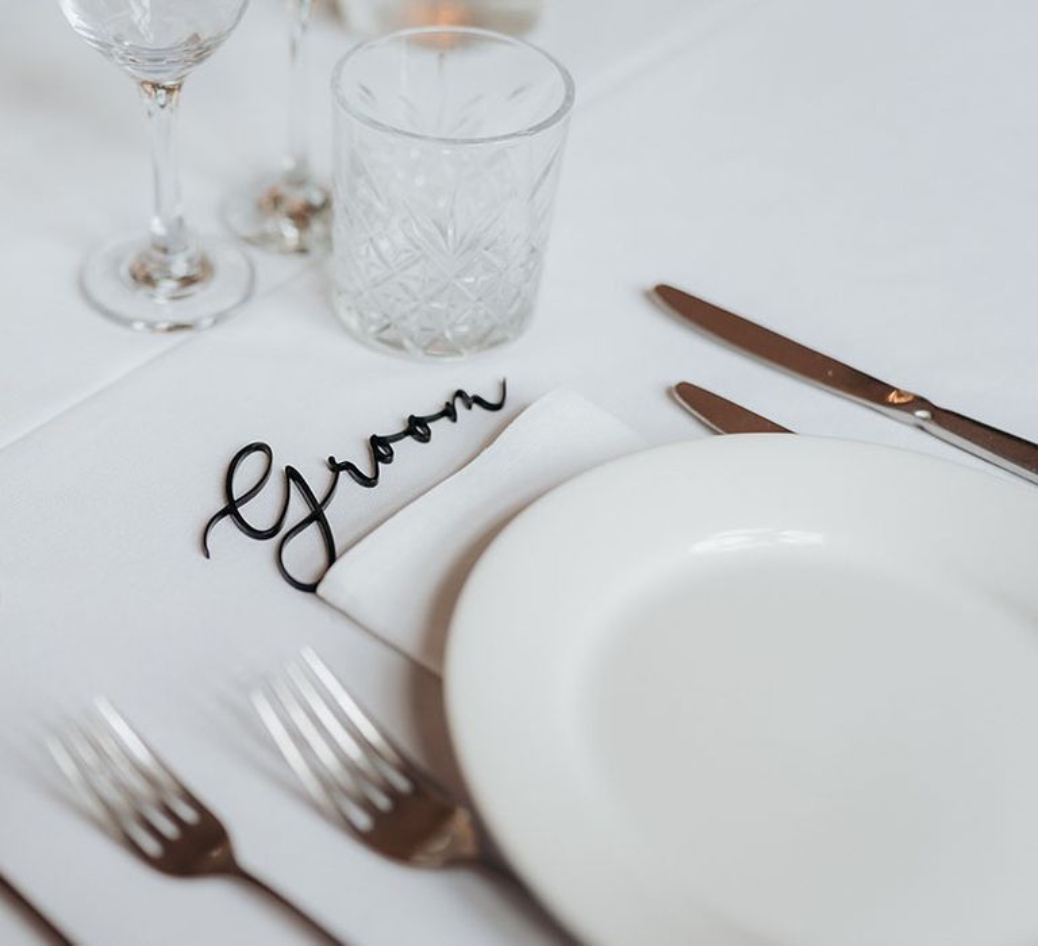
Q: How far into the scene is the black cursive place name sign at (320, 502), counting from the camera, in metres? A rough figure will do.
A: It's 0.74 metres away.
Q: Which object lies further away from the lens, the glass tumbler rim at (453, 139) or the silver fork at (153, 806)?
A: It's the glass tumbler rim.
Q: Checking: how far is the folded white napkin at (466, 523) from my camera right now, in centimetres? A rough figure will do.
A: Somewhere near 72 centimetres.
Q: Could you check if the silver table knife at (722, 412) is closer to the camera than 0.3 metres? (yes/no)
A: no
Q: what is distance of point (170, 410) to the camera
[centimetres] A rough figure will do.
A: Approximately 77 centimetres.
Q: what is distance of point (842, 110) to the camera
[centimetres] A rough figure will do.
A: Looks like 99 centimetres.
